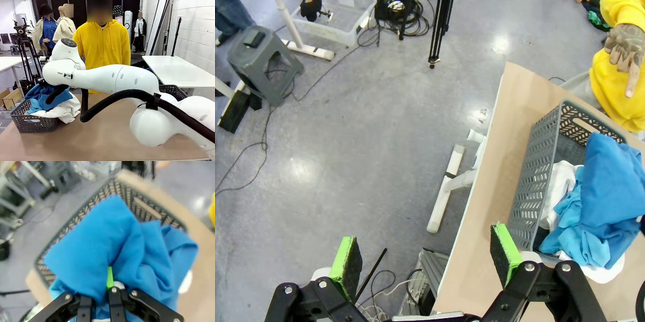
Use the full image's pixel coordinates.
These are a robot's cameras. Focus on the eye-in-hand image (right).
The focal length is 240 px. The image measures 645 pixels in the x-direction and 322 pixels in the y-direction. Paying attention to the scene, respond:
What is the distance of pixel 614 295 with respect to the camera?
0.493 m

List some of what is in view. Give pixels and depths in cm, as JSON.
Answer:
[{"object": "basket", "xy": [537, 182], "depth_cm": 40.6}, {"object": "blue garment", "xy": [605, 195], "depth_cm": 31.7}]

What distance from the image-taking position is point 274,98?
3.991 ft

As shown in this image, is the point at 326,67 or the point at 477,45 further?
the point at 477,45

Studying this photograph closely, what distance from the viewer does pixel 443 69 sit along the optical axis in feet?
4.907

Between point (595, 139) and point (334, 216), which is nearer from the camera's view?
point (595, 139)

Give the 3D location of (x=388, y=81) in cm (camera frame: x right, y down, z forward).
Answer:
(-25.4, -50.7, 143.5)

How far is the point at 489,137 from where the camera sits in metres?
0.507

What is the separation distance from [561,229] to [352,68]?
1.463m

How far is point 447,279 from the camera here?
0.449m

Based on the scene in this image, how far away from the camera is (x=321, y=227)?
1.244m

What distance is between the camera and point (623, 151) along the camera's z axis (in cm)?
32.9

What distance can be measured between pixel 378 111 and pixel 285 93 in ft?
2.135

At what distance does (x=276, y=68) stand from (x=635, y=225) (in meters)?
1.924

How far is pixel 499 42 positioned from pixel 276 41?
58.48 inches

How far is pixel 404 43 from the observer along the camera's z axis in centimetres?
149.8

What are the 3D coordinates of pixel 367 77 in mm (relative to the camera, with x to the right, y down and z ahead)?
(-387, -542, 1424)
